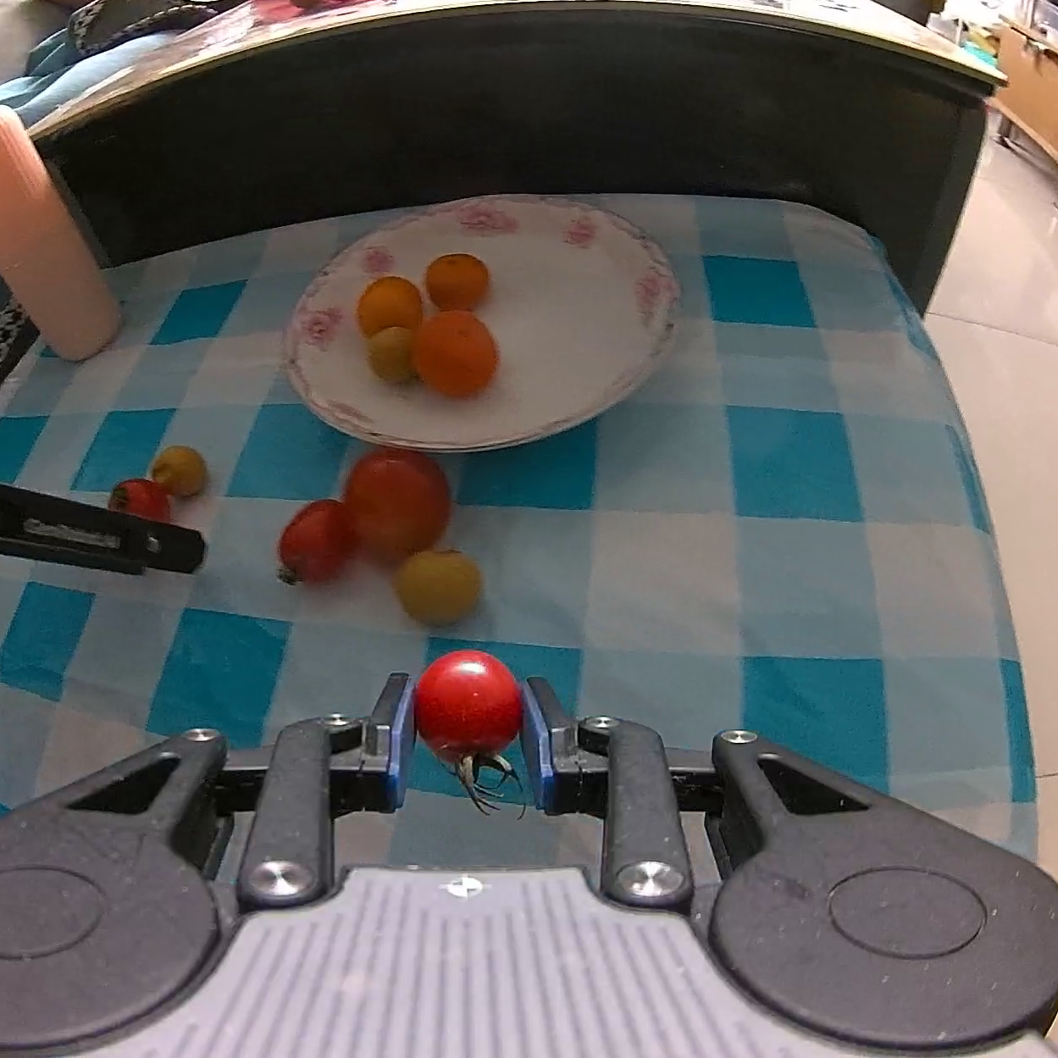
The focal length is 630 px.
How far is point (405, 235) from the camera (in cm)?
31.8
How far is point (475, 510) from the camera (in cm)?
25.4
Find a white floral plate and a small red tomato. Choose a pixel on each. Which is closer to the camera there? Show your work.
White floral plate: at (545, 431), depth ≈ 22.2 cm
Small red tomato: at (467, 698), depth ≈ 13.2 cm
Compare the depths: 13.2 < 22.2
Closer to the camera: small red tomato
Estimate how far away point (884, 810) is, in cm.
6.0
